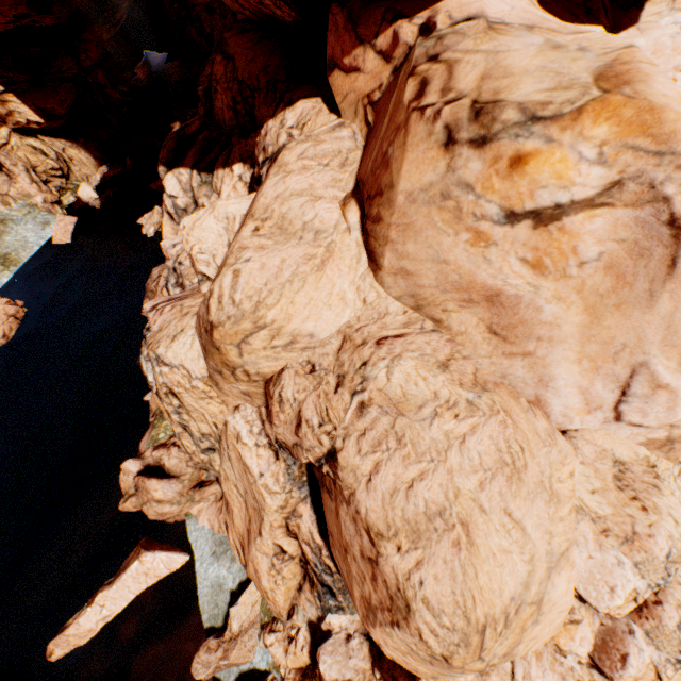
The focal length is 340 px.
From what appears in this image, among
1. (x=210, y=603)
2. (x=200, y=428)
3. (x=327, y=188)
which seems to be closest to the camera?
(x=327, y=188)

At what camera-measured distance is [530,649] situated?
4832 millimetres

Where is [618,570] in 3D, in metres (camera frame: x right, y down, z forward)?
(4.13, 3.42, 5.06)

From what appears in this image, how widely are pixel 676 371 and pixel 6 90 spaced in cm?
4056

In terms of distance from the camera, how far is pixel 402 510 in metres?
4.87

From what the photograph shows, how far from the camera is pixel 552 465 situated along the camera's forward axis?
4.86m

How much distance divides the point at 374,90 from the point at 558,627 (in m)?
11.3

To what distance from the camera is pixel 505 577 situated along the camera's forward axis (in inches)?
172

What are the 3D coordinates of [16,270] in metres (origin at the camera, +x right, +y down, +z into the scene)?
(-22.94, -4.93, 24.11)

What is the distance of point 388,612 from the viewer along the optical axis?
15.9 feet

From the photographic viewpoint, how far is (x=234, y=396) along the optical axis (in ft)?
27.8

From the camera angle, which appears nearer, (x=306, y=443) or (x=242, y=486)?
(x=306, y=443)

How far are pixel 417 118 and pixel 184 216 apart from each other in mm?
15830

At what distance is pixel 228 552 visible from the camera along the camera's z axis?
38.4 feet

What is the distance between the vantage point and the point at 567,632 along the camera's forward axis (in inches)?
215

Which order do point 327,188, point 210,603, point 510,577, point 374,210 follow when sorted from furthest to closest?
point 210,603
point 327,188
point 374,210
point 510,577

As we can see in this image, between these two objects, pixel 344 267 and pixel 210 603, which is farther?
pixel 210 603

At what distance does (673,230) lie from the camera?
444 centimetres

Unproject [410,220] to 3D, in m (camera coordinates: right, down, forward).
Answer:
(1.28, -2.19, 6.23)

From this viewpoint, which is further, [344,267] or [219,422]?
[219,422]

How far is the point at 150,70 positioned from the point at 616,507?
66.2 metres

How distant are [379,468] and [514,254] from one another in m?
4.02

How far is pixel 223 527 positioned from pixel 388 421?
383 inches
